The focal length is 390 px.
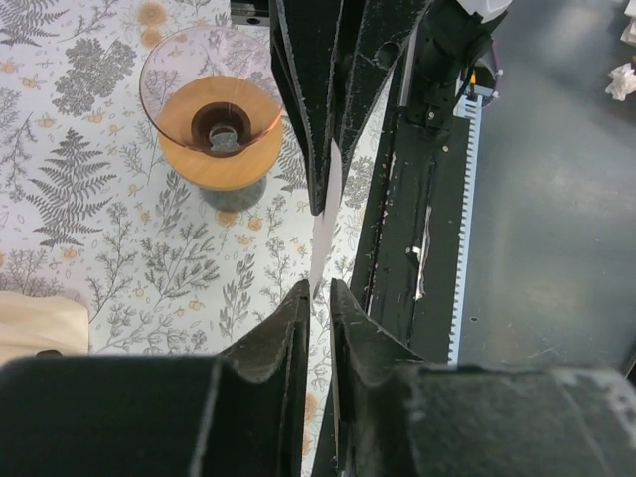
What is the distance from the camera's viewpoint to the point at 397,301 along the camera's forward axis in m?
0.51

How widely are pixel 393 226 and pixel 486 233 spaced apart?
5.46 inches

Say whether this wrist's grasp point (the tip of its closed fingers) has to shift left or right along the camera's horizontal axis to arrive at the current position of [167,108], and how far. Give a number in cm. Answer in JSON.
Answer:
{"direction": "left", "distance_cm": 15.0}

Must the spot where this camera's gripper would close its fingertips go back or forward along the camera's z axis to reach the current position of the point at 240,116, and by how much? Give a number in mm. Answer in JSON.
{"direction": "forward", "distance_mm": 239}

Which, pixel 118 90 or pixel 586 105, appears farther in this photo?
pixel 586 105

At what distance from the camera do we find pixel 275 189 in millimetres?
524

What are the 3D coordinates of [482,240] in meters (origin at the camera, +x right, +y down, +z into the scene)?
(0.224, 0.002, 0.550)

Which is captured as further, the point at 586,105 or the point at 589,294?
the point at 586,105

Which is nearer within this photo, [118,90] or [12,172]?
[12,172]

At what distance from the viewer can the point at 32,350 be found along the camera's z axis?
412 mm

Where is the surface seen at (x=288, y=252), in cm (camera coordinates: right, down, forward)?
(-4.6, 1.7, 50.7)

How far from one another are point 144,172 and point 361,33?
451 mm

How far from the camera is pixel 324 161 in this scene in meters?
0.16

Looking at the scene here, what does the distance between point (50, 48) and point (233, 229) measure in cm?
35.3

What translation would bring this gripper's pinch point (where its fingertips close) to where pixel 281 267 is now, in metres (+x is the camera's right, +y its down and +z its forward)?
(-0.052, 0.017, 0.352)

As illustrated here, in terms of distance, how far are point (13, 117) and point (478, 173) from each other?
63.4cm

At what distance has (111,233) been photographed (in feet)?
1.57

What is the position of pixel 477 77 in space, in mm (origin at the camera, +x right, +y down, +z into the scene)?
(243, -258, 613)

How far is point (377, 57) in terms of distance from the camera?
0.13 metres

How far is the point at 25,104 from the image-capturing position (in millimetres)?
499

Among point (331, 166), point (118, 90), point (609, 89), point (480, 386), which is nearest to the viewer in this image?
point (480, 386)

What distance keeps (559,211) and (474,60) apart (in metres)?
0.26

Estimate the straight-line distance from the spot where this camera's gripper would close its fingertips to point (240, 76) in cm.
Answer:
31.9

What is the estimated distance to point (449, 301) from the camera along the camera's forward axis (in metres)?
0.52

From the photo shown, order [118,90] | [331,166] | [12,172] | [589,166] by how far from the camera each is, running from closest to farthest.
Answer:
[331,166]
[12,172]
[118,90]
[589,166]

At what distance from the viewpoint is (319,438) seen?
46.3 cm

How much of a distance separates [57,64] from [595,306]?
2.689ft
